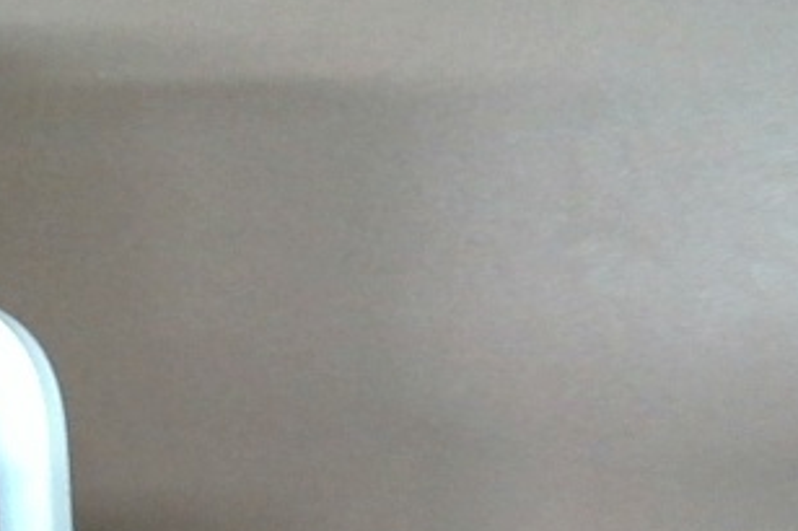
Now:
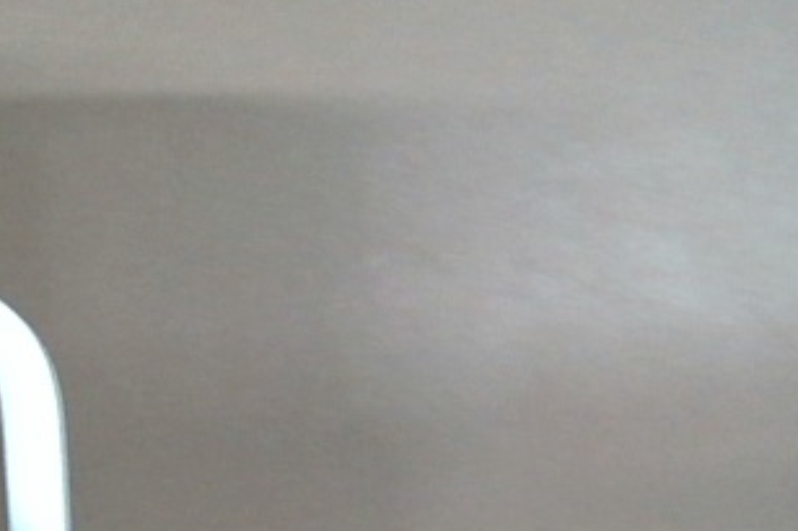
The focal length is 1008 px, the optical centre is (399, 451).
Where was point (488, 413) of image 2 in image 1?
[697, 402]
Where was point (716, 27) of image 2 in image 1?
out of view
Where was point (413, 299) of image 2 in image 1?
[623, 284]
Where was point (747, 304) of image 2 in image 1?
out of view
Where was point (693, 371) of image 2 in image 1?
out of view
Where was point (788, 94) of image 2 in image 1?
out of view
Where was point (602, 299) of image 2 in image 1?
out of view
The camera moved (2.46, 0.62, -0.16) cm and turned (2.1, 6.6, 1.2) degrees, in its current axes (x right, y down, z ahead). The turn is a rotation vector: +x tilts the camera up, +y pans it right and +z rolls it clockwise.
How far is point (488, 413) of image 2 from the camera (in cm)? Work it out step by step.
In image 1: (697, 402)
Lens distortion: small
Without the rotation = (697, 402) rotated by (-2.1, -6.6, -1.2) degrees = (573, 435)
Shift in x = 573 - 488 = 85 px
Pixels from centre = 573 - 399 = 174 px
Depth = (focal length × move right - pixels from centre × move ahead) / shift = (1008 × 2.46 - 174 × (-0.16)) / 85 = (2479.68 - (-27.84)) / 85 = 2507.52 / 85 = 29.5 cm
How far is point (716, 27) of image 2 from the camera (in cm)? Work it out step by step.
In image 1: out of view, so can't triangulate
Depth by eye ≈ 29.4 cm
